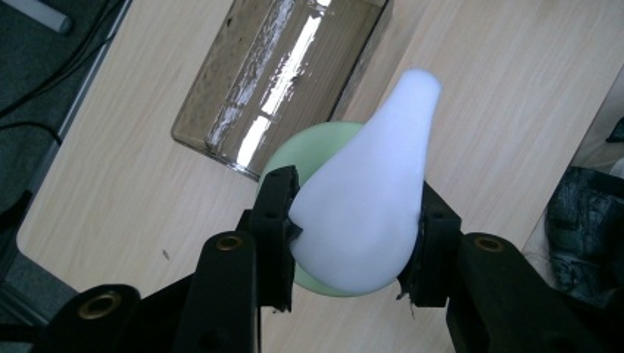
how about point (456, 52), is it farther than 500 millimeters from the camera
Answer in JSON. Answer: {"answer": false}
depth check: point (371, 108) vs point (484, 283), which is farther
Answer in JSON. Answer: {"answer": "point (371, 108)"}
Camera-wise, point (56, 43) or point (401, 18), which is closer? Answer in JSON. Answer: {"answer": "point (401, 18)"}
Kindly provide the distance between point (56, 43) and point (484, 283). (Unit: millimeters) Answer in JSON. Answer: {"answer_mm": 1547}
I want to know how far point (583, 191) is from the camera. (Unit: millimeters) Answer in JSON. Answer: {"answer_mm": 354}
What's the camera's distance to point (559, 183)? (Unit: millimeters) Answer in JSON. Answer: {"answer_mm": 364}
